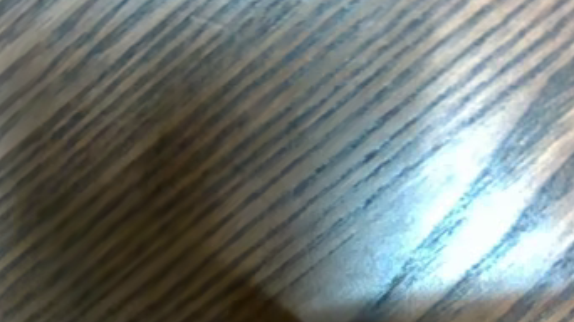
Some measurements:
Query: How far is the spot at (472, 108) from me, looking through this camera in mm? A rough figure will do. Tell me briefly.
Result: From the lens, the spot at (472, 108) is about 90 millimeters away.
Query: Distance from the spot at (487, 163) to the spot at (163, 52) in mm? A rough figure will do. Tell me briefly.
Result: Between the spot at (163, 52) and the spot at (487, 163), the distance is 55 millimeters.
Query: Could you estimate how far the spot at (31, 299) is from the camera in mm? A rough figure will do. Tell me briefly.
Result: The spot at (31, 299) has a depth from the camera of 88 millimeters.
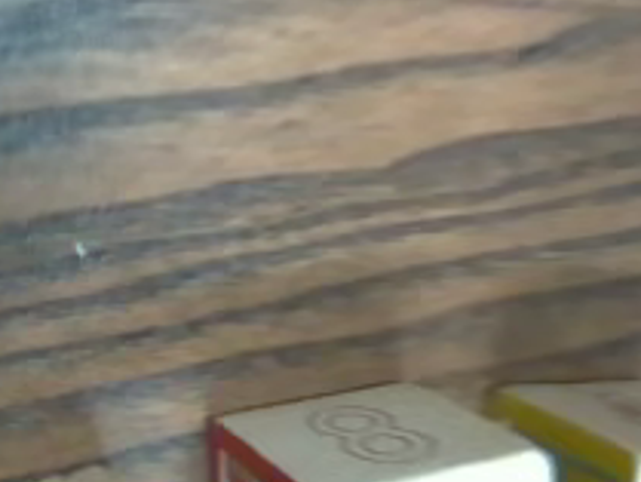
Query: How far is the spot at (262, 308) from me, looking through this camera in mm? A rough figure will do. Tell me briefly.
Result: From the lens, the spot at (262, 308) is about 133 millimeters away.
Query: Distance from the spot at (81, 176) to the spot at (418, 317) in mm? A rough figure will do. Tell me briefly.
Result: Between the spot at (418, 317) and the spot at (81, 176), the distance is 54 millimeters.
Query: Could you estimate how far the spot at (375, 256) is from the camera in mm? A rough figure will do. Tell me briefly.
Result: The spot at (375, 256) has a depth from the camera of 140 millimeters.
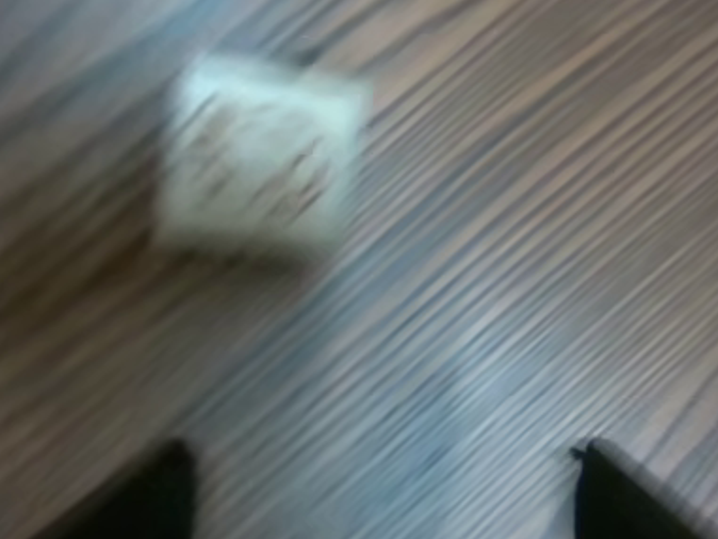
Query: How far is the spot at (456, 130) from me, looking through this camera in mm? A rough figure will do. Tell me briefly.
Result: From the lens, the spot at (456, 130) is about 142 millimeters away.
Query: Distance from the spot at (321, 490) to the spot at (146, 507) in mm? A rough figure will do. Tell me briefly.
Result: Between the spot at (146, 507) and the spot at (321, 490), the distance is 85 millimeters.
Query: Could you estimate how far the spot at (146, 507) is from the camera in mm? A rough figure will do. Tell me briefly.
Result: The spot at (146, 507) has a depth from the camera of 72 millimeters.
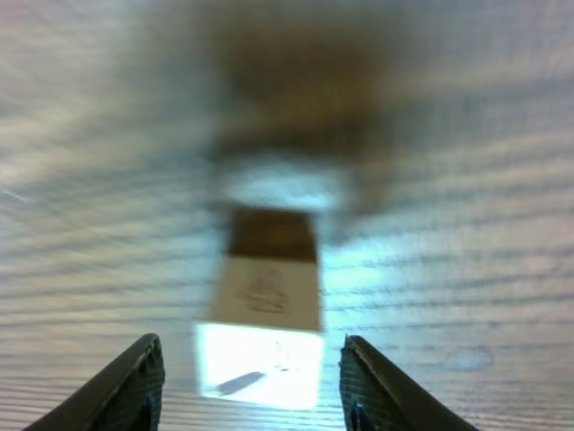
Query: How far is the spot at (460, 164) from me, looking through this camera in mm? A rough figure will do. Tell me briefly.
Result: From the lens, the spot at (460, 164) is about 103 millimeters away.
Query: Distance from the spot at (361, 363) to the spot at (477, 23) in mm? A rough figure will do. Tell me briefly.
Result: Between the spot at (477, 23) and the spot at (361, 363), the distance is 77 millimeters.
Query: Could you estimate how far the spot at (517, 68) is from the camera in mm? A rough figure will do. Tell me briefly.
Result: The spot at (517, 68) has a depth from the camera of 92 millimeters.
